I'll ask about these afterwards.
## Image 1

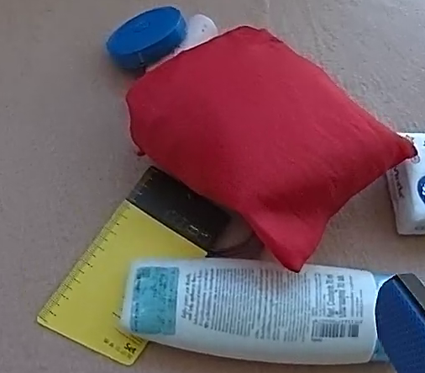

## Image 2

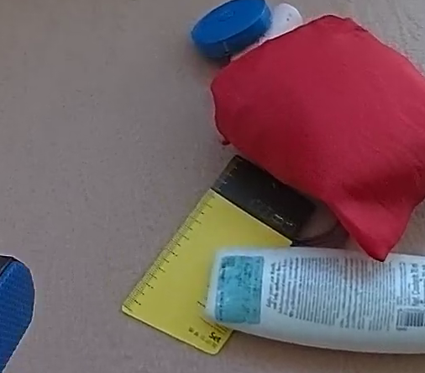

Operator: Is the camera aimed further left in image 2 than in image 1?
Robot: yes
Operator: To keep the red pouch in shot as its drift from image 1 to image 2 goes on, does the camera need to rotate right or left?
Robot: right
